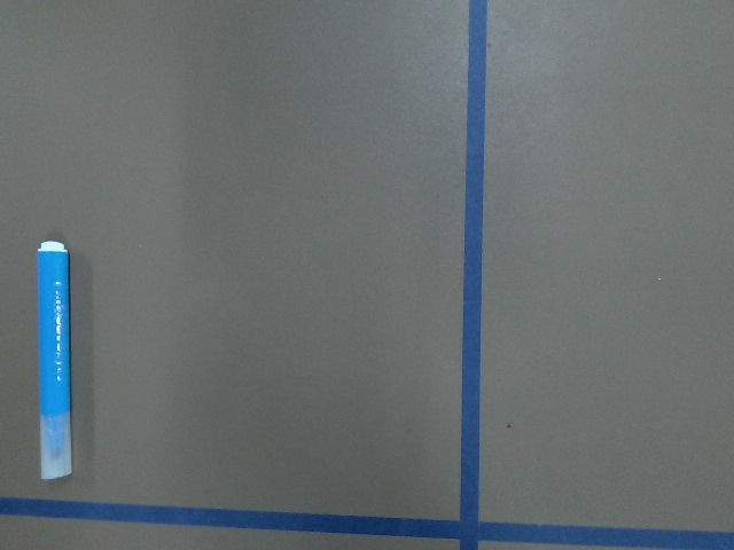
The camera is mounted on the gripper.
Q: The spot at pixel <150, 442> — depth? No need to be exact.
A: Around 30 centimeters.
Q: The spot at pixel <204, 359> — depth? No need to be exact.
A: Around 31 centimeters.
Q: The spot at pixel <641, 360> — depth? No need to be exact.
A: Around 29 centimeters.
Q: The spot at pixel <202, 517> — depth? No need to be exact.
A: Around 30 centimeters.
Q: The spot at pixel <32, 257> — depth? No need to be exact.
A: Around 32 centimeters.
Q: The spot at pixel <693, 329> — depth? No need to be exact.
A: Around 29 centimeters.
